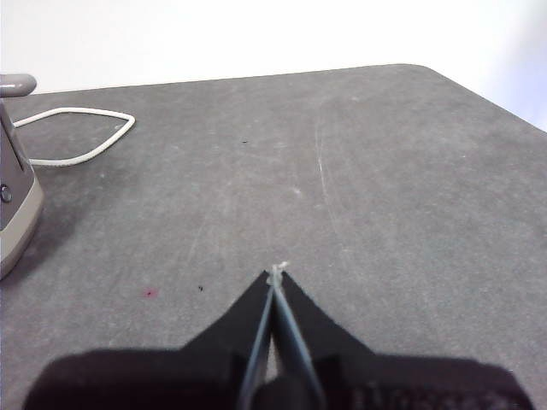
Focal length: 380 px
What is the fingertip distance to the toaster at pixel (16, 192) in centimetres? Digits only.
26.5

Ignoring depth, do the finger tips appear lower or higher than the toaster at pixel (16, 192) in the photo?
lower

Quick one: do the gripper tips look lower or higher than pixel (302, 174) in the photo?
lower

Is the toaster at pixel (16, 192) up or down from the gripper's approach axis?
down

